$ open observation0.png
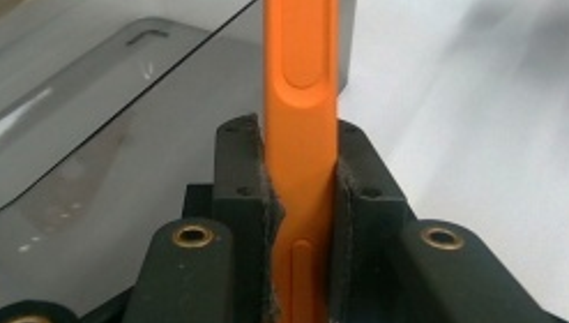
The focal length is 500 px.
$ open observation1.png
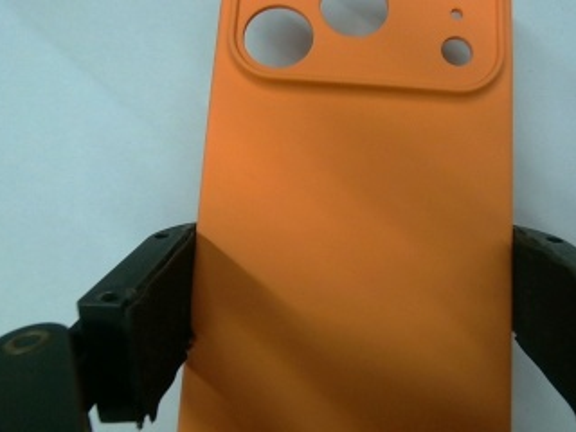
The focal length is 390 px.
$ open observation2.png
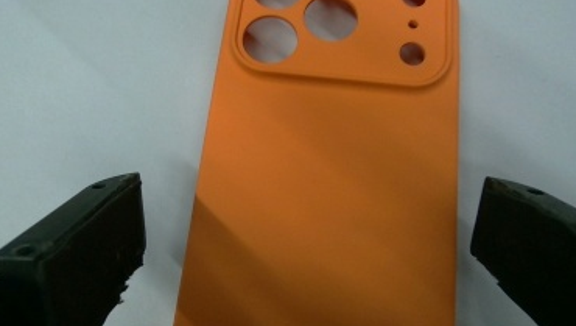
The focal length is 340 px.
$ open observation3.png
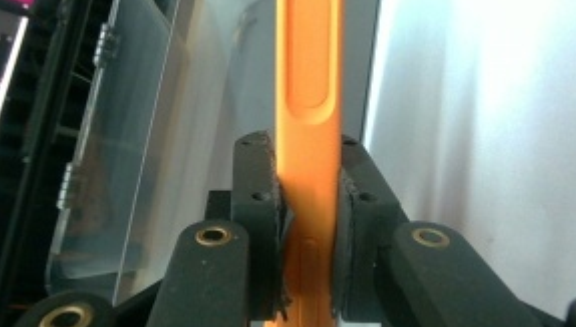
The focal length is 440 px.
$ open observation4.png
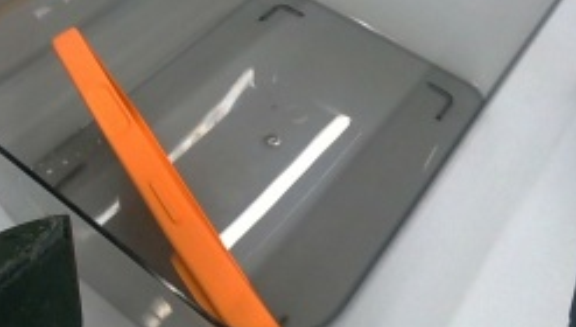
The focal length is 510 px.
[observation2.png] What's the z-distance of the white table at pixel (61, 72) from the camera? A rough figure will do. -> around 12 cm
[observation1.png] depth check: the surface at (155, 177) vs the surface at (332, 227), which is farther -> the surface at (155, 177)
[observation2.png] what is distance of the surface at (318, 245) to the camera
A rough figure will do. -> around 8 cm
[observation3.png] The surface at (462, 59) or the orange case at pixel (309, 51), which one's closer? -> the orange case at pixel (309, 51)
